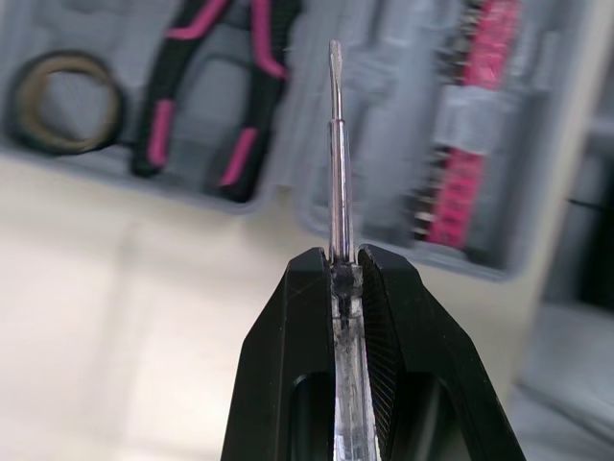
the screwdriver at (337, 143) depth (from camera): 10.7 cm
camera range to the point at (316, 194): 16.9 cm
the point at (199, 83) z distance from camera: 16.6 cm
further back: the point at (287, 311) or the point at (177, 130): The point at (177, 130)
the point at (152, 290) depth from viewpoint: 17.4 cm
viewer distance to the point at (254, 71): 16.4 cm
